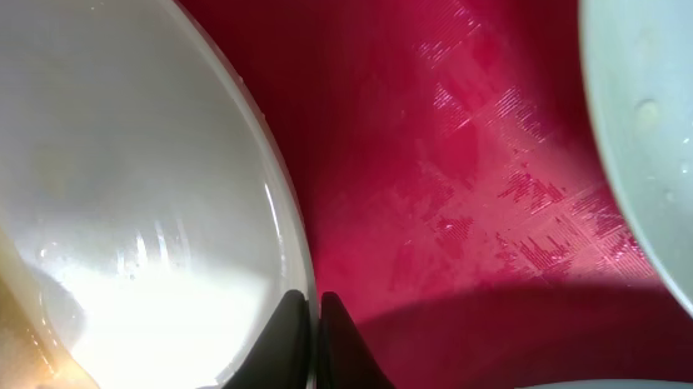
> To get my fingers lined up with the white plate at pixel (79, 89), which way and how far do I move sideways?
0.059 metres to the left.
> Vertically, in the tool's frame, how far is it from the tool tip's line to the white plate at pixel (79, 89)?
0.045 metres up.
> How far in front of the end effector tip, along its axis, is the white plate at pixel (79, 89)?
Approximately 0.029 metres.
